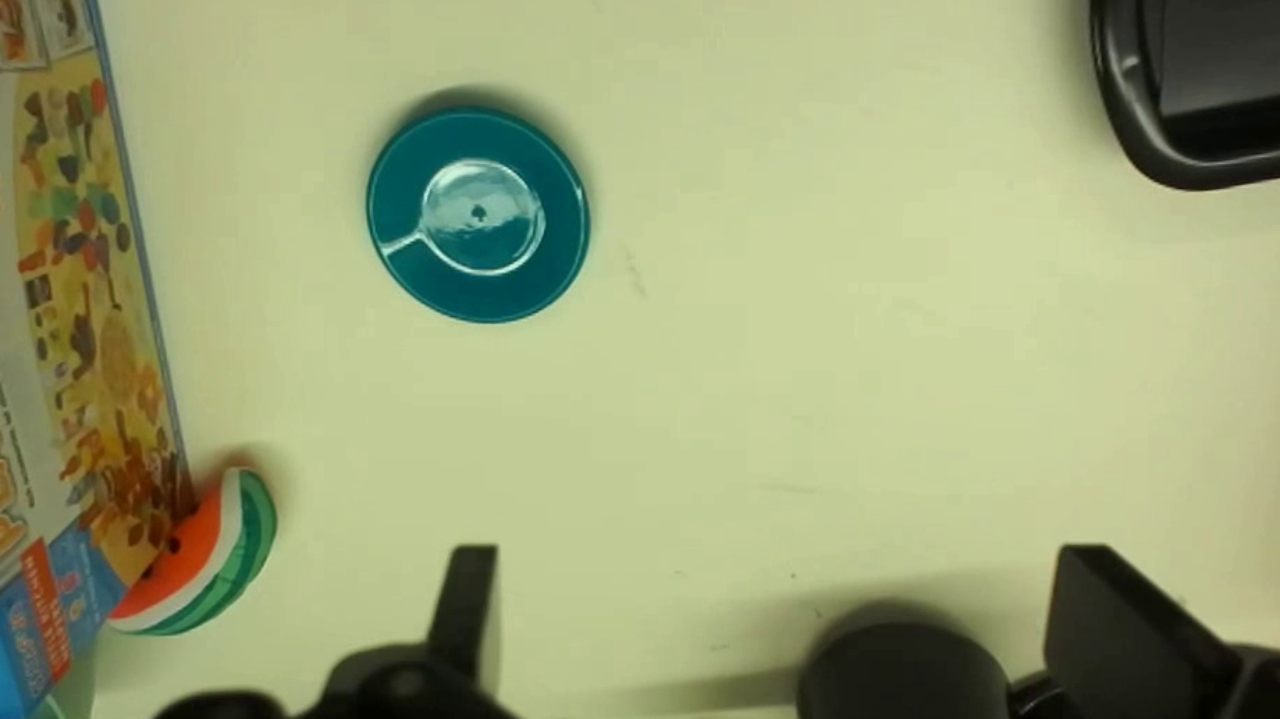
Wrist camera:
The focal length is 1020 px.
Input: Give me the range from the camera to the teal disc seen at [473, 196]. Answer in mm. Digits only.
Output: 447
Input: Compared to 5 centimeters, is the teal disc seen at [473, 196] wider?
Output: yes
